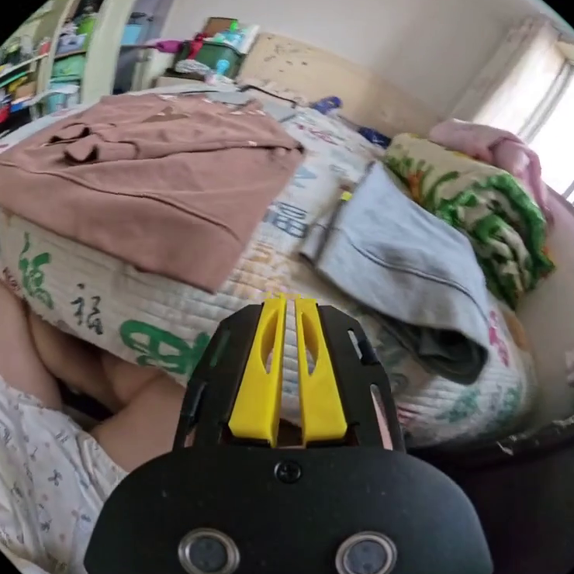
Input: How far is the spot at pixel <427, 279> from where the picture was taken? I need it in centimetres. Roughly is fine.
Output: Maybe 35 centimetres.
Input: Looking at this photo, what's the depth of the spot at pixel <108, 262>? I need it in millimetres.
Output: The spot at pixel <108, 262> sits about 290 millimetres away.
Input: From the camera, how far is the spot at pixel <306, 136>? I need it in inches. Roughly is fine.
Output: Estimated at 40 inches.
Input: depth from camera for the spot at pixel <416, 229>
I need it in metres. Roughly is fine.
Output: 0.52 metres, roughly.
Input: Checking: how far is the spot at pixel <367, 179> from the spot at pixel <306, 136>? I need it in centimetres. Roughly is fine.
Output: Best guess: 67 centimetres.
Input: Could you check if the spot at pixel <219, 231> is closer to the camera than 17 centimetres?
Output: No.
